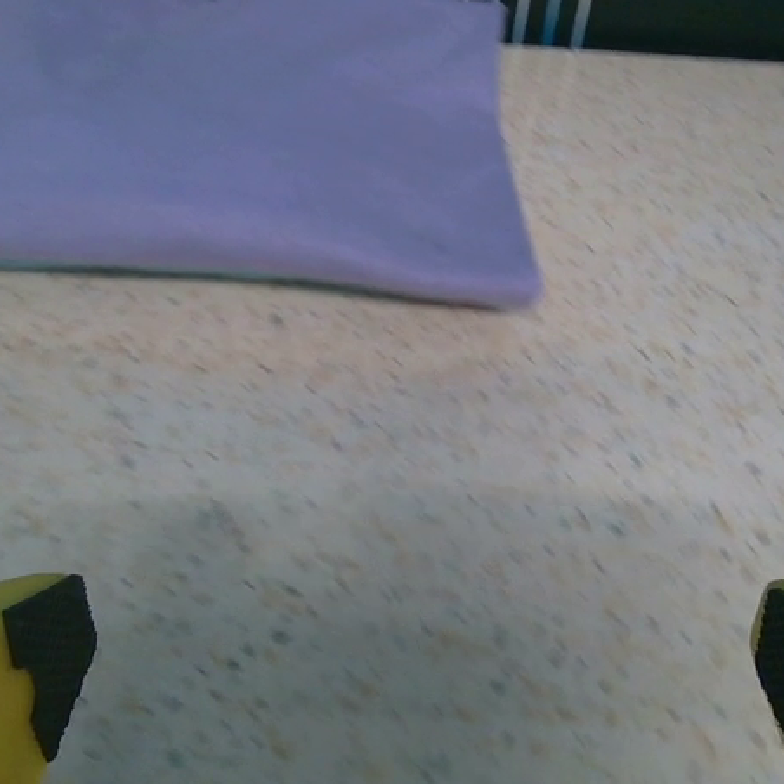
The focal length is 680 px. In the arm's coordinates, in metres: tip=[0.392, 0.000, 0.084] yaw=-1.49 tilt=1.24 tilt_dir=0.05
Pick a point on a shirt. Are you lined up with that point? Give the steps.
Shirt: at (184, 144)
Where the gripper would land, going straight down: (392, 758)
Offset right in the image ≈ -0.082 m
Offset up in the image ≈ 0.186 m
Image right, in the arm's axes = (cos(yaw), sin(yaw)) = (cos(-1.49), sin(-1.49)) = (0.081, -0.997)
Image up, in the arm's axes = (-sin(yaw), cos(yaw)) = (0.997, 0.081)
Move = offset right × image right + offset up × image up = -0.082 × (0.081, -0.997) + 0.186 × (0.997, 0.081) = (0.179, 0.097) m
Goal = tip + move = (0.392, 0.000) + (0.179, 0.097) = (0.571, 0.097) m
Distance to move = √(0.179² + 0.097²) = 0.204 m
Lined up (within 0.02 m)? 0.204 ≥ 0.02, so no
